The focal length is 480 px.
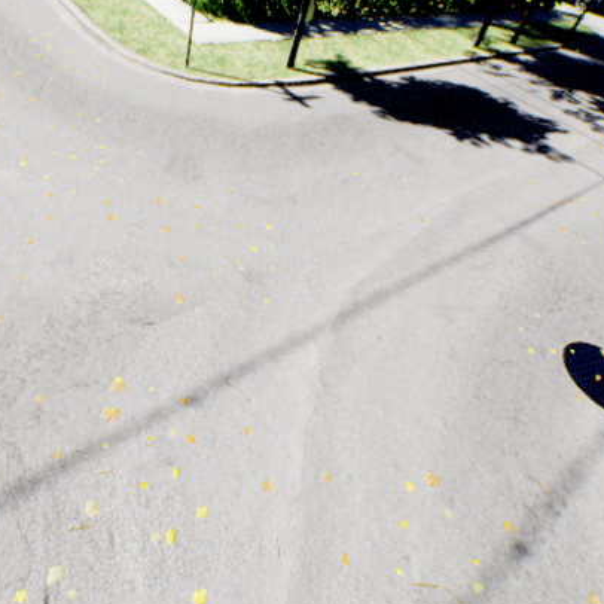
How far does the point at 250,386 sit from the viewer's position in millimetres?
5073

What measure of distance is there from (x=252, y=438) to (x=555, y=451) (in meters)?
3.33

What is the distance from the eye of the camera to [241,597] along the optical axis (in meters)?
3.90

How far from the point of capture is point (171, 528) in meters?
3.99

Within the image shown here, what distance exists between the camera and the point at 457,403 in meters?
5.75

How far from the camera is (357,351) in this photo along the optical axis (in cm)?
580

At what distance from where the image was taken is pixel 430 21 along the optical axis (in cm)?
1631

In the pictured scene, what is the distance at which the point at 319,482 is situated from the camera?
4.66m

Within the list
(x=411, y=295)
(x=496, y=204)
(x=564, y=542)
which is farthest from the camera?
(x=496, y=204)

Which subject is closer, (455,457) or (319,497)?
(319,497)

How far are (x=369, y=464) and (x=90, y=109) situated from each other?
22.8ft

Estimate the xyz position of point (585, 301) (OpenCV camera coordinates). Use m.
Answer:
(4.17, -0.08, 7.78)

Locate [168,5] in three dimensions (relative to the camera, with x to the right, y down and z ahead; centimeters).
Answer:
(-352, -786, 1140)

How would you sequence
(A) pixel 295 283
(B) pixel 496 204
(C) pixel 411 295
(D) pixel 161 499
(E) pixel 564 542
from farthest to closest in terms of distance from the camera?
1. (B) pixel 496 204
2. (C) pixel 411 295
3. (A) pixel 295 283
4. (E) pixel 564 542
5. (D) pixel 161 499

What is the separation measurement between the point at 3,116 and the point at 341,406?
6.65 m

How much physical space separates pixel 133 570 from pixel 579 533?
4123mm

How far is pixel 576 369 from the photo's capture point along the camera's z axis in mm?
6681

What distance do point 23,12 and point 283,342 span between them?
9.87 m

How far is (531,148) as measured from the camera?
11.2 metres

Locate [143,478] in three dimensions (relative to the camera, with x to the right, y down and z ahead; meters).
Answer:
(-1.39, 1.50, 4.19)

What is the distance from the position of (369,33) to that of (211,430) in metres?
13.4

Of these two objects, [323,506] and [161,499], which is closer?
[161,499]
